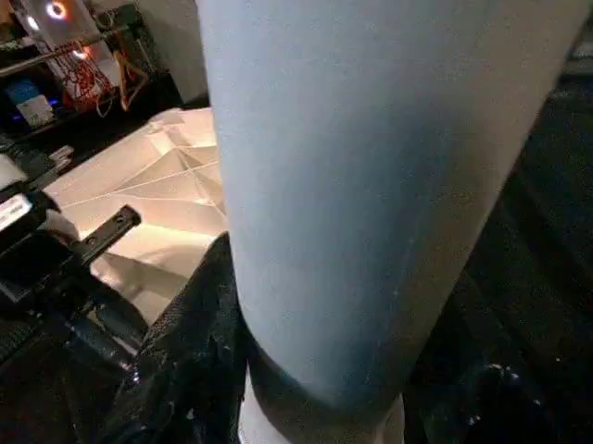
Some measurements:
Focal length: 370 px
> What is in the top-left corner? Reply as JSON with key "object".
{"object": "shelves with wires and lights"}
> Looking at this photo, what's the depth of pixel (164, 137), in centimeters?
55.3 centimeters from the camera.
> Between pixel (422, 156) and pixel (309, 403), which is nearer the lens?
I'd say pixel (422, 156).
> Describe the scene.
A large, smooth, pale blue-grey cylinder fills the middle of the view, with shiny black material around its lower end. Behind it on the left is a white surface with angular folds, next to some black equipment. Shelves with tangled wires and small lights are in the upper left.
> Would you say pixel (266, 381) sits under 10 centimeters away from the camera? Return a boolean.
True
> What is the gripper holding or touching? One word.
Cylinder
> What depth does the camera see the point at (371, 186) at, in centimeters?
Approximately 4.7 centimeters.
